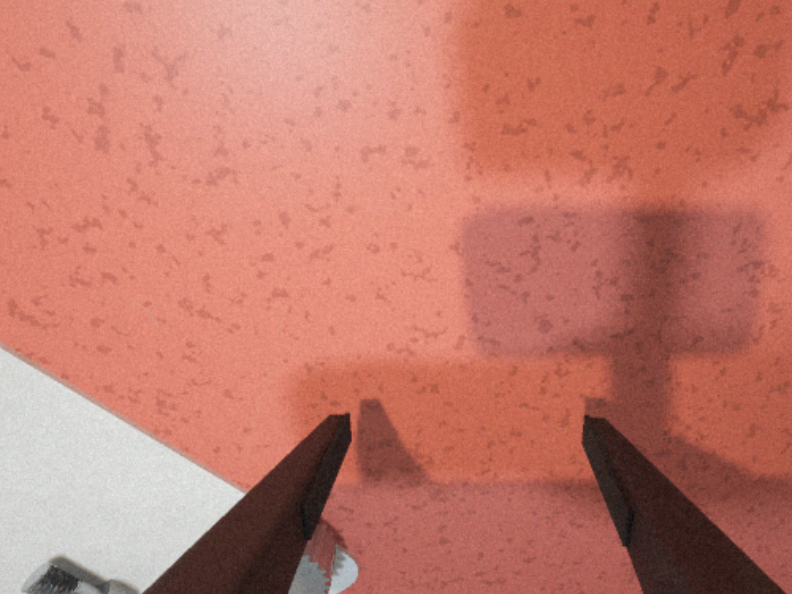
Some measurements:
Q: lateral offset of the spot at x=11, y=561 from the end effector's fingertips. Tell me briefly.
Estimate: 0.185 metres left.

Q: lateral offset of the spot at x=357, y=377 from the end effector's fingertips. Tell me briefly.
Estimate: 0.038 metres left.

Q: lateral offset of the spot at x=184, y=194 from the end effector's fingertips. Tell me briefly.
Estimate: 0.078 metres left.

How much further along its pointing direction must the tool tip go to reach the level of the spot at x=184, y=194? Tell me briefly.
Something like 0.007 metres.

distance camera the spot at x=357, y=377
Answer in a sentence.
I'd say 0.166 metres.

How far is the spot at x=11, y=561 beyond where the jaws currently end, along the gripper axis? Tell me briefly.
Approximately 0.021 metres.

